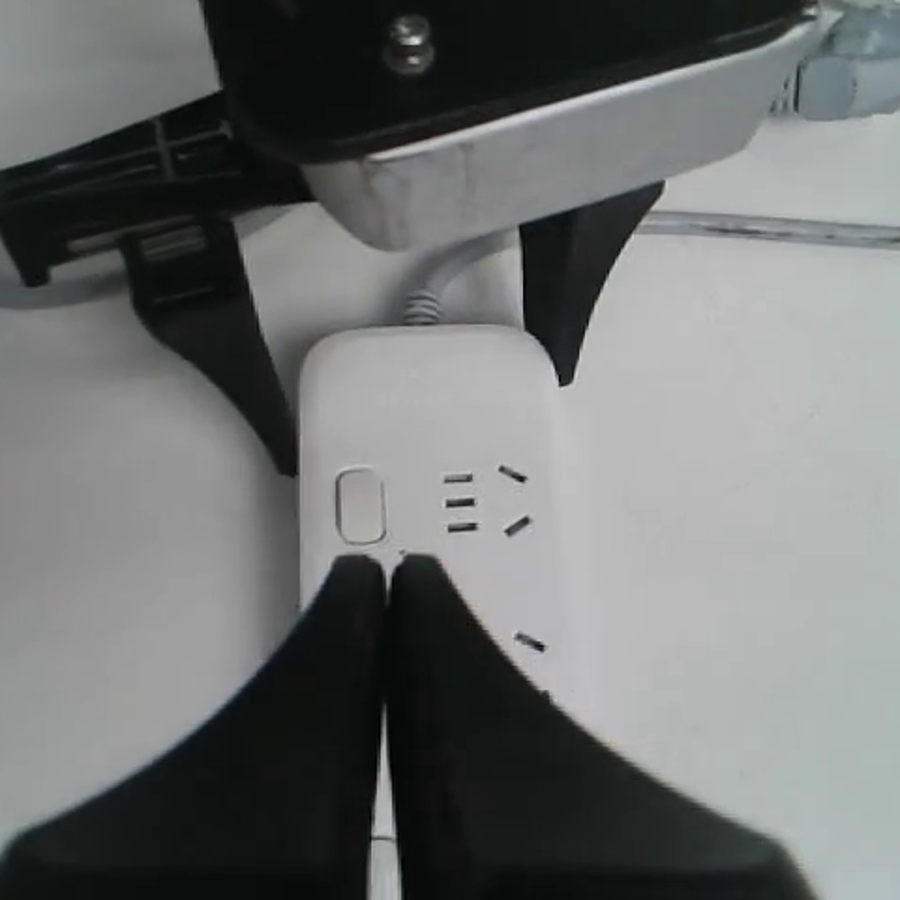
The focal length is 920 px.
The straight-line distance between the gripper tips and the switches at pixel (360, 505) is 10.8 centimeters.
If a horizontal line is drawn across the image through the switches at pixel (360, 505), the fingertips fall below it.
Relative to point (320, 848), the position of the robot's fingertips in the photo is higher.
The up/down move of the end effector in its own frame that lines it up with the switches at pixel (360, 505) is 2.7 centimeters down.
